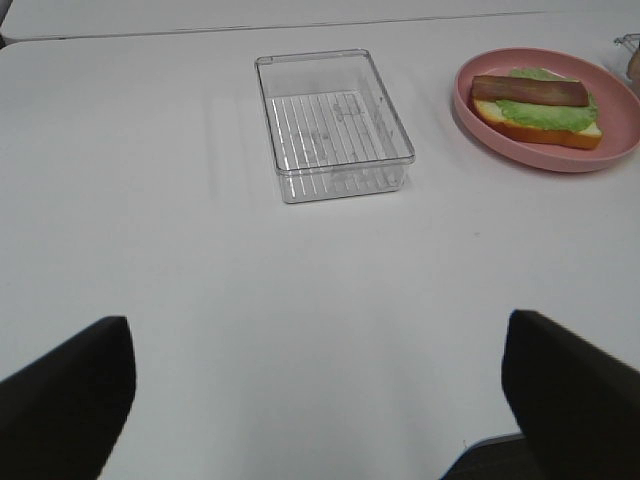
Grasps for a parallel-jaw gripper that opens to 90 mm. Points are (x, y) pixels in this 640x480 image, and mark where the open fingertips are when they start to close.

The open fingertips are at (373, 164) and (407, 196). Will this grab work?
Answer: Yes

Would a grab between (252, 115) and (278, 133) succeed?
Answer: No

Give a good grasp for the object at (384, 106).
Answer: [[359, 113], [400, 110]]

